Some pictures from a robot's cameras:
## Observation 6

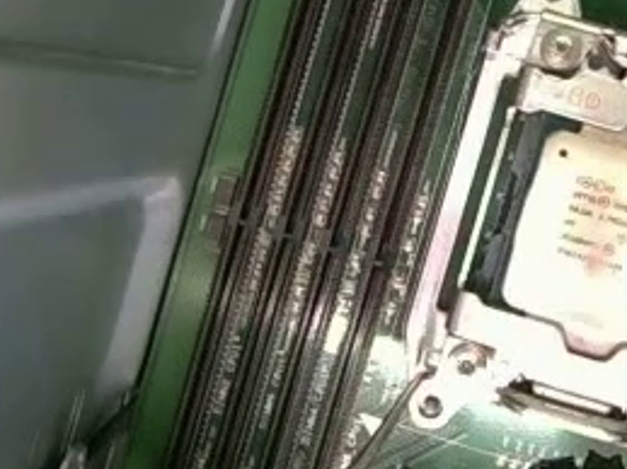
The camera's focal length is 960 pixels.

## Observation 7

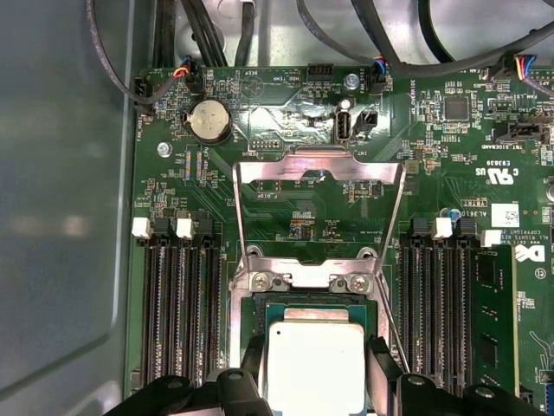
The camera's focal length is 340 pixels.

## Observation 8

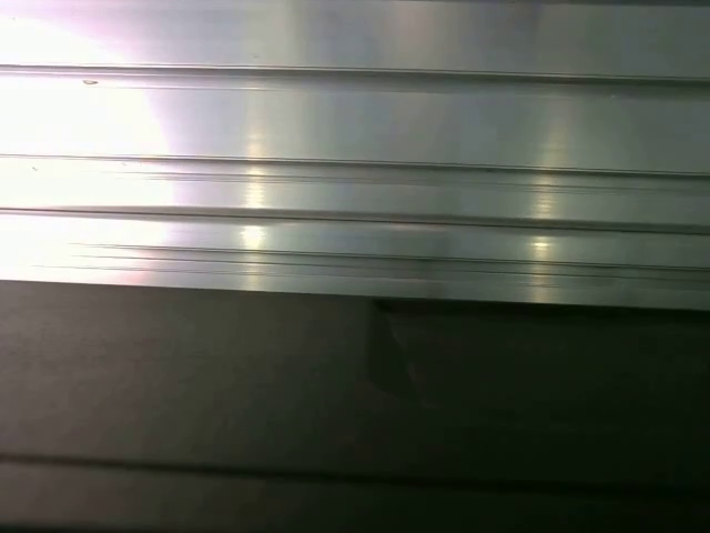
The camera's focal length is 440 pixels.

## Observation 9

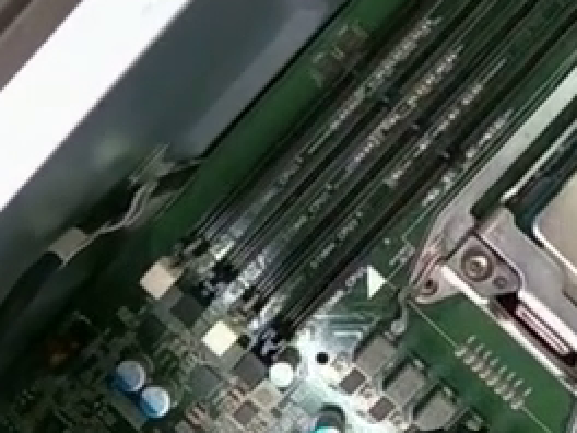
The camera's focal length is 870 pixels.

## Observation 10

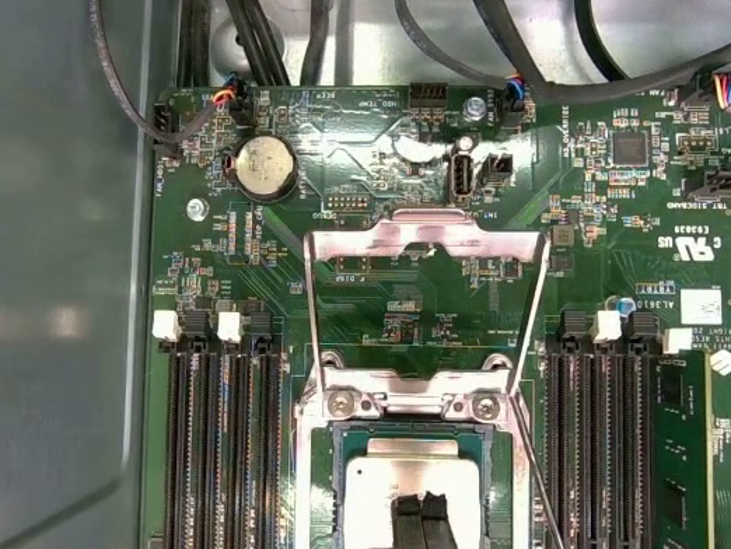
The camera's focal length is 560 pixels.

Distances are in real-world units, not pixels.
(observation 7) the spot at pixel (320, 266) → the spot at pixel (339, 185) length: 0.041 m
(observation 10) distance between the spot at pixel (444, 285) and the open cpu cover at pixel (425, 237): 0.051 m
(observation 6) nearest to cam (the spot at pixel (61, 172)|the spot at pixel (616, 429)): the spot at pixel (61, 172)
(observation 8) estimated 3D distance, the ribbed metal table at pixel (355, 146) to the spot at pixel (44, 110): 0.148 m
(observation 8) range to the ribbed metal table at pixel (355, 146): 0.206 m
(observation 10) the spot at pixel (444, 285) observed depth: 0.186 m
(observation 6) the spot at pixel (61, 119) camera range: 0.150 m
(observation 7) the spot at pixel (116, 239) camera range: 0.165 m
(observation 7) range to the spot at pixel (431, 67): 0.162 m
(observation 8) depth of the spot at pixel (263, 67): 0.188 m
